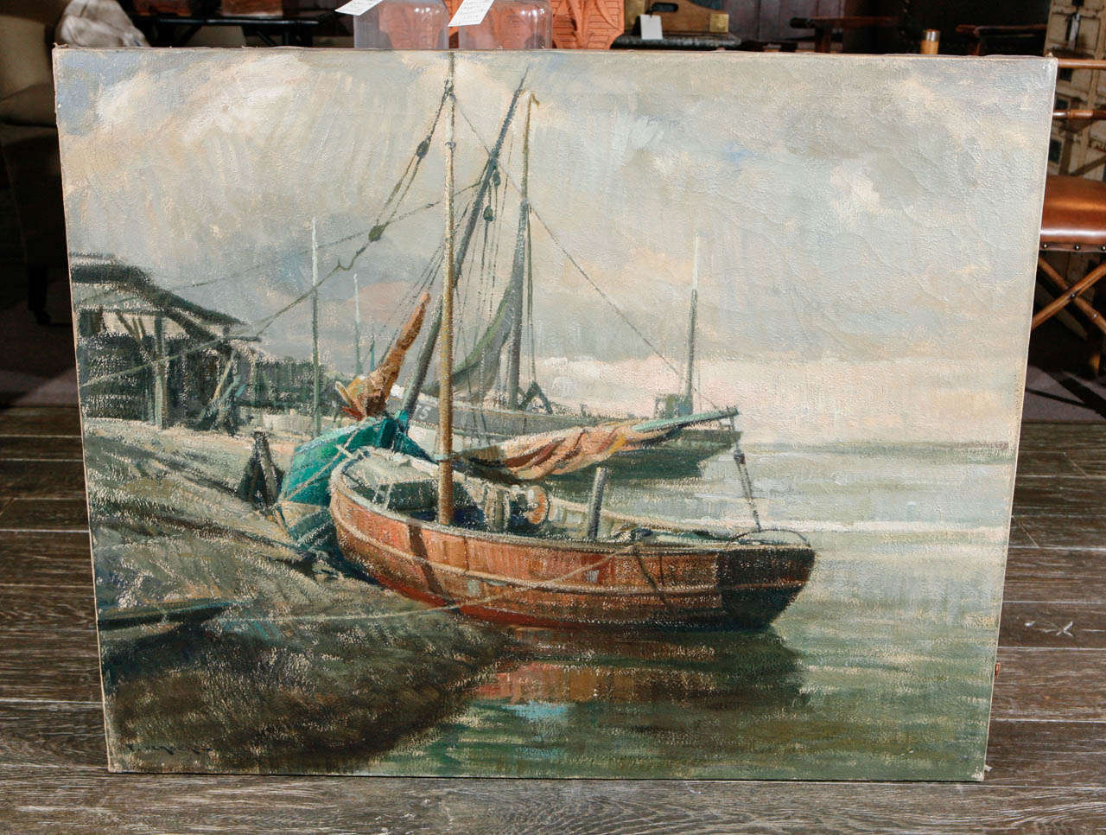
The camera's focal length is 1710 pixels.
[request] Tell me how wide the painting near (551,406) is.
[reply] 0.8 m.
